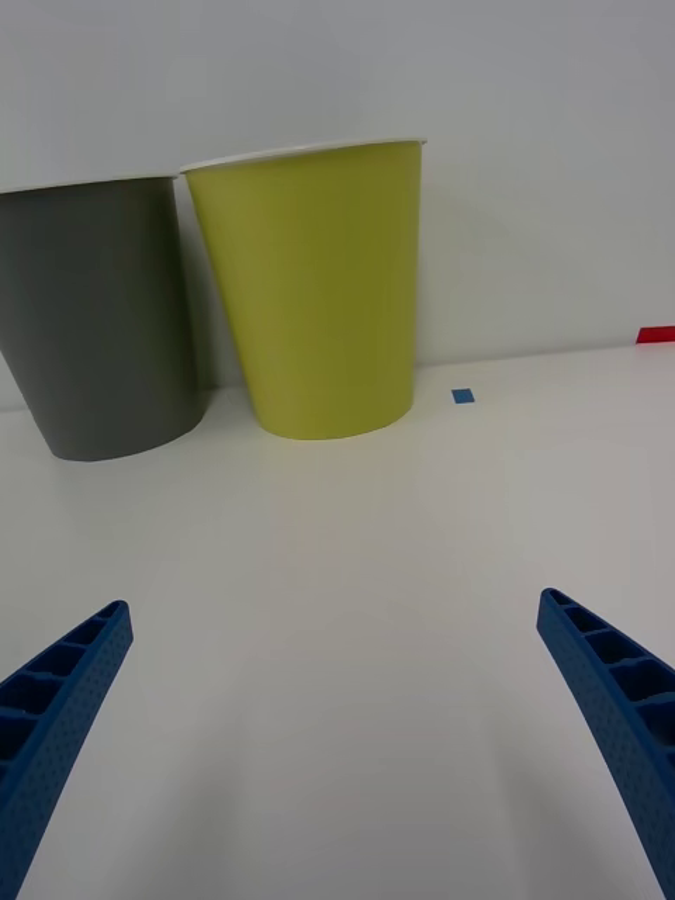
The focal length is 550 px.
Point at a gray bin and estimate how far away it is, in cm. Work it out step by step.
Position in the image: (94, 317)
Edges: (76, 185), (111, 457)
Span in pixels = √((111 − 76)² + (457 − 185)²) = 274 px
True span ≈ 22.7 cm
Distance = focal length × true span / span in pixels = 550 × 22.7 / 274 = 45.6 cm
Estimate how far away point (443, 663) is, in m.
0.255
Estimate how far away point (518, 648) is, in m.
0.257
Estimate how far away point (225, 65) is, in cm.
51.0
